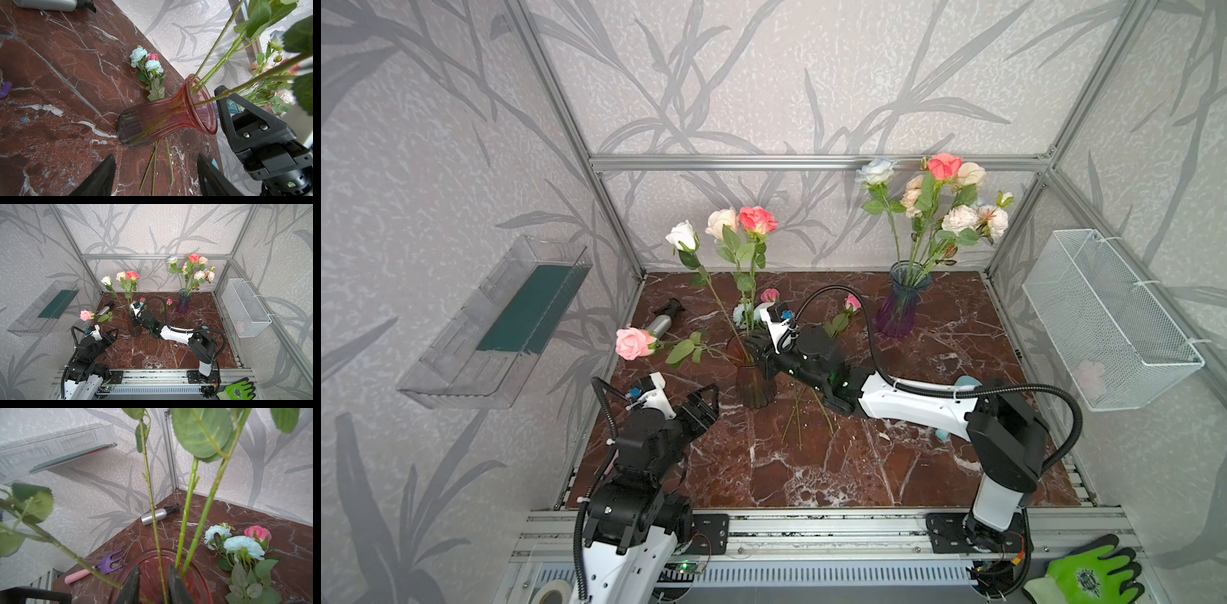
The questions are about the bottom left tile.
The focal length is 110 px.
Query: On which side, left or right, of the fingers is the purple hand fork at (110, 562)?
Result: The answer is left.
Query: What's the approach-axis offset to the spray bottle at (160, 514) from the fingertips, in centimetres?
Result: About 35.8 cm.
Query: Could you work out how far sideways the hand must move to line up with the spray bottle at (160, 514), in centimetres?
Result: 3.9 cm to the right, approximately.
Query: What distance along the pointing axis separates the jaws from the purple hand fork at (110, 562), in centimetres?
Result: Close to 21.4 cm.
